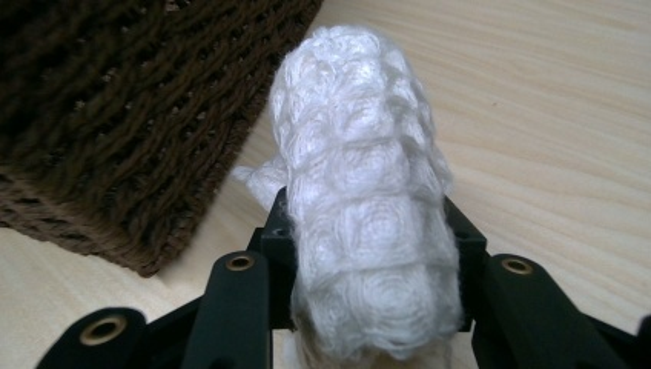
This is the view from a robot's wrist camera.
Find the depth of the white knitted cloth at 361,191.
2.5 in

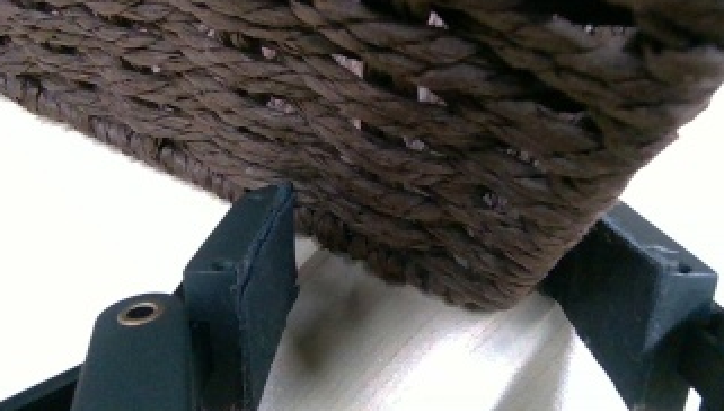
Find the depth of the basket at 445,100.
2.6 in

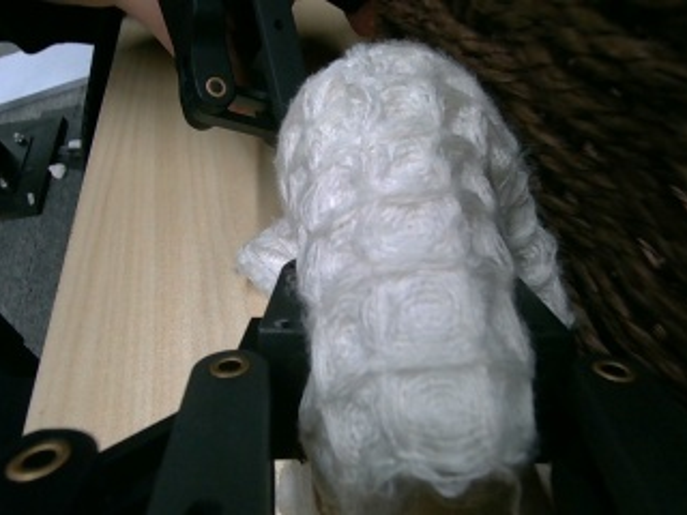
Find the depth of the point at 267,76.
4.9 in

